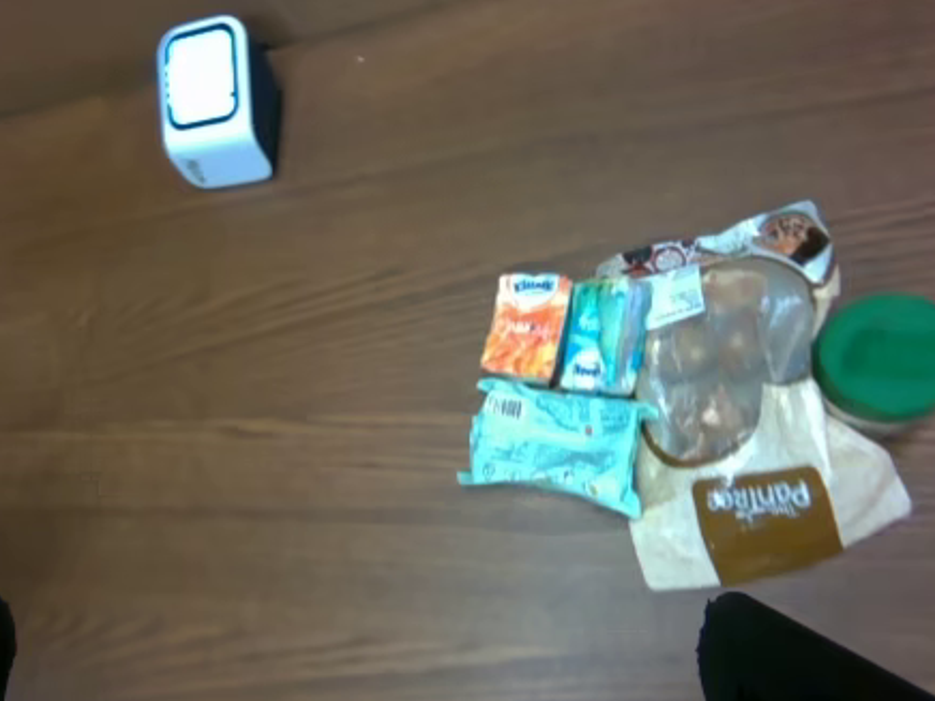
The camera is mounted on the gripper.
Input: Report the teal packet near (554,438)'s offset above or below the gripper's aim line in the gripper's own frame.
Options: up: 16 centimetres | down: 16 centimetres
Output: down: 16 centimetres
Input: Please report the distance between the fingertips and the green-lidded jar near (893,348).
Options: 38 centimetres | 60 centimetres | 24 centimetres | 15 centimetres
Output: 38 centimetres
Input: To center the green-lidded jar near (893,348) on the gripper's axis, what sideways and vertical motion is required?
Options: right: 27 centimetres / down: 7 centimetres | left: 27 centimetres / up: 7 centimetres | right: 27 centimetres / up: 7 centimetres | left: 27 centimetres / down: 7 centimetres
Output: right: 27 centimetres / down: 7 centimetres
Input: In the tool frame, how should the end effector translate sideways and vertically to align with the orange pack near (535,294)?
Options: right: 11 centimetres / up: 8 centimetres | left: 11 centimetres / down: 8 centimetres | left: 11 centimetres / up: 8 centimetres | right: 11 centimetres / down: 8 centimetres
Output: right: 11 centimetres / down: 8 centimetres
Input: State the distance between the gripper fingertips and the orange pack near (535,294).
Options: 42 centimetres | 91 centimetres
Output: 42 centimetres
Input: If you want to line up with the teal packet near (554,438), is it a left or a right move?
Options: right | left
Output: right
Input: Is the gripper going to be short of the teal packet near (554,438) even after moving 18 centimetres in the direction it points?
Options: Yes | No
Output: Yes
